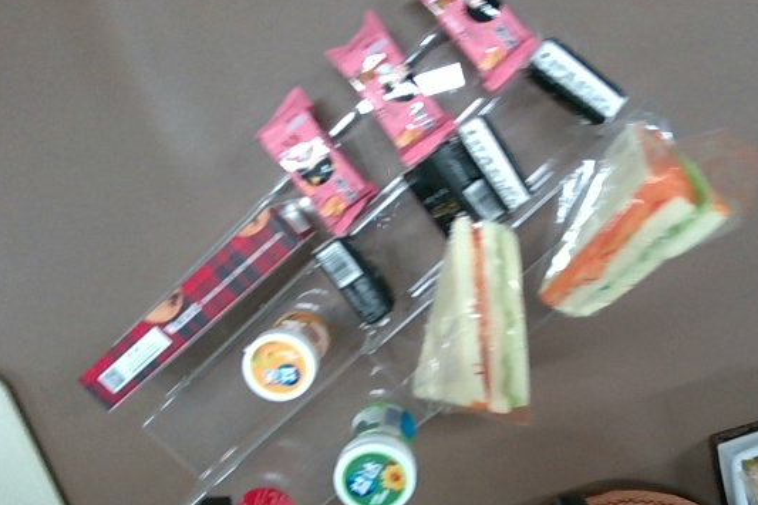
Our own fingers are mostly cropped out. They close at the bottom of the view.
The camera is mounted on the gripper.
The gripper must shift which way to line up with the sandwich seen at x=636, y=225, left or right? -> right
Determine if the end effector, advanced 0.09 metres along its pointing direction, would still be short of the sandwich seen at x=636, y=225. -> Yes
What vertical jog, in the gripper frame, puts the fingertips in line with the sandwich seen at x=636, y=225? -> 0.083 metres up
